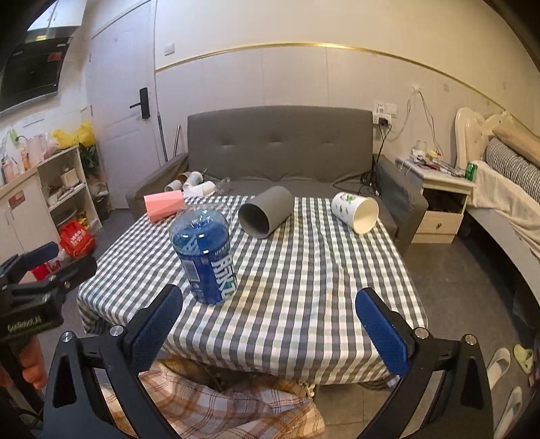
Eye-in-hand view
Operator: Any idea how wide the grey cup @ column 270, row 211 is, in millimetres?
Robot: 65 millimetres
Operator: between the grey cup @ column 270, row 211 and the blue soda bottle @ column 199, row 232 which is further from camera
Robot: The grey cup
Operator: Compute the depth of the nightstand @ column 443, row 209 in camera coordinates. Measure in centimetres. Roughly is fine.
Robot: 100 centimetres
